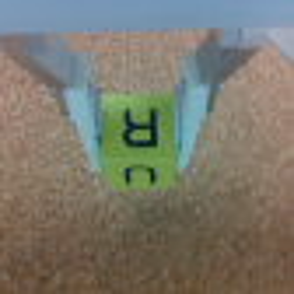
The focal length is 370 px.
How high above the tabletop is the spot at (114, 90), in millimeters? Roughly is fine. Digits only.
0
